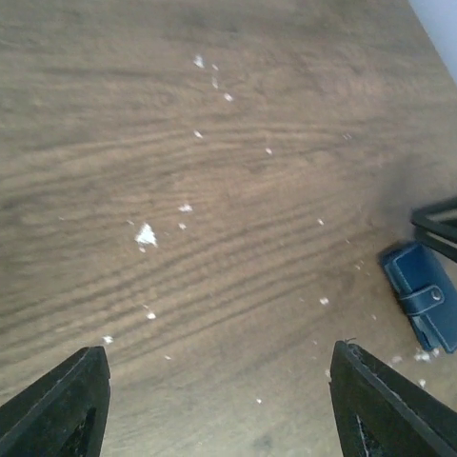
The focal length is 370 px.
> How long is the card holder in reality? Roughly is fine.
around 114 mm
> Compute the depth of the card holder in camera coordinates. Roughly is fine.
Approximately 366 mm.
